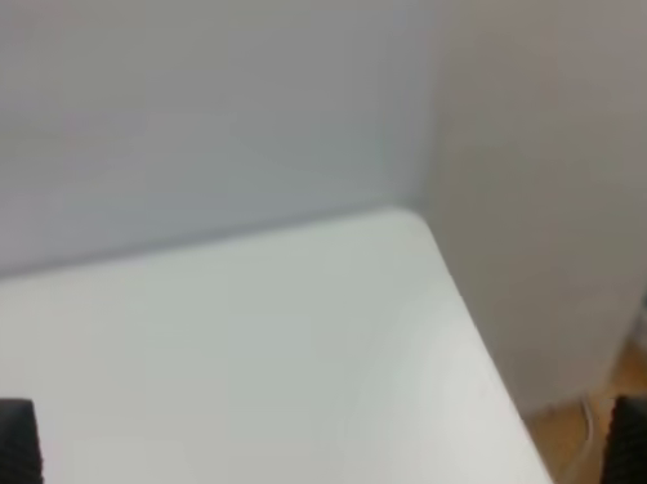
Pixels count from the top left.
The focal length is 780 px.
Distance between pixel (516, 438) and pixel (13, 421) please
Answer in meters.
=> 0.474
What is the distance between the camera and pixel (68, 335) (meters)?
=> 0.638
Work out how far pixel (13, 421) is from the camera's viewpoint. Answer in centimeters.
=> 10.6
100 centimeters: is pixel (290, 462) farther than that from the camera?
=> no
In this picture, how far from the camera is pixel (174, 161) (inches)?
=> 25.3
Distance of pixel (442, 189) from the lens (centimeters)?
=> 80.1
